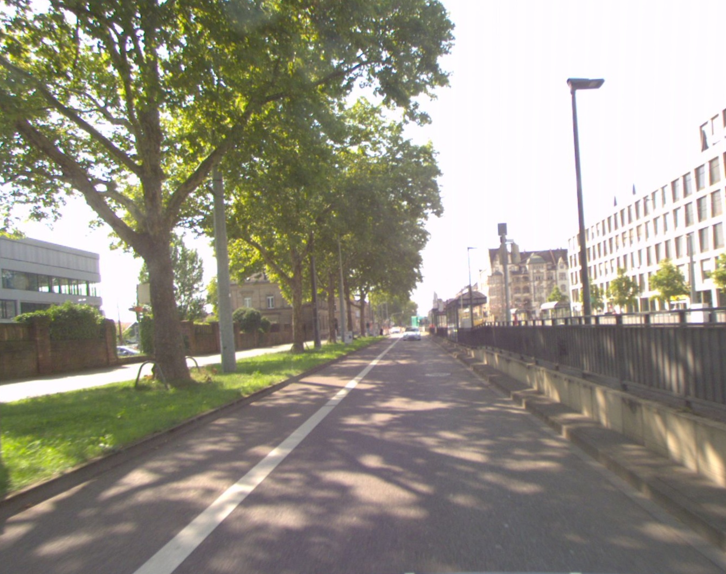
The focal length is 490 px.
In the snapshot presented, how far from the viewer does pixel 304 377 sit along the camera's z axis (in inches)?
632

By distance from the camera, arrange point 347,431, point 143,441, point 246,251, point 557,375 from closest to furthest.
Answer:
point 143,441, point 347,431, point 557,375, point 246,251

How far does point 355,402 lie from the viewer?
1081cm

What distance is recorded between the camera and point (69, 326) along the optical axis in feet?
78.1

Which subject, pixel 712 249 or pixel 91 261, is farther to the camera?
pixel 91 261

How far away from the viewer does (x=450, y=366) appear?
60.7 ft

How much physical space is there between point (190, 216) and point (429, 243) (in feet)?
73.8

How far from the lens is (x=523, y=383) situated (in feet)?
34.0

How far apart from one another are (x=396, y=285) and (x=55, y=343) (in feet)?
139

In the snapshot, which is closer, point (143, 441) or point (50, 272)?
point (143, 441)

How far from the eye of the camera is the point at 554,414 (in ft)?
24.4

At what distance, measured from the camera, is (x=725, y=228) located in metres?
51.7

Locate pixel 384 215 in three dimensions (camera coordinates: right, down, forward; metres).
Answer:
(1.28, -3.67, 26.24)

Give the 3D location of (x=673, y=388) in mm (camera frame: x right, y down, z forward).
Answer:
(2995, 971, 4362)

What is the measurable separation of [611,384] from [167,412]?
7.73 metres

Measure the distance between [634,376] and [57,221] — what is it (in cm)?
2140

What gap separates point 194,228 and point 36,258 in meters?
55.5

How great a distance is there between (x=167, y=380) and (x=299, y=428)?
6.83 meters

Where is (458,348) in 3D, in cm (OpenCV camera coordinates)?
(535, 343, 2609)

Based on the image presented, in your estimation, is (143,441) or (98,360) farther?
(98,360)

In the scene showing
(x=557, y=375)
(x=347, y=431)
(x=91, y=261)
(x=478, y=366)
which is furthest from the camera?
(x=91, y=261)

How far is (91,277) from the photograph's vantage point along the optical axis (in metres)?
81.6

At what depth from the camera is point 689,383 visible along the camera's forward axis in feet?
13.5
